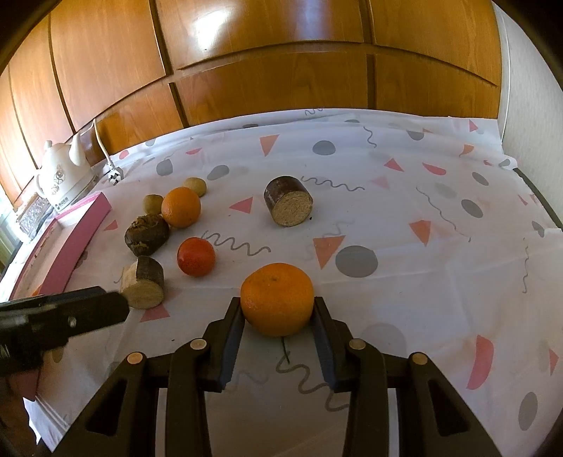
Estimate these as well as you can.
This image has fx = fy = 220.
[request] Estimate depth: pixel [334, 342].
A) 78 mm
B) 130 mm
C) 217 mm
[reply] A
[request] Estimate depth: pixel [343, 91].
A) 316 mm
B) 89 mm
C) 207 mm
D) 136 mm
[reply] A
[request] Estimate depth: pixel [235, 249].
A) 166 mm
B) 347 mm
C) 725 mm
D) 1514 mm
[reply] A
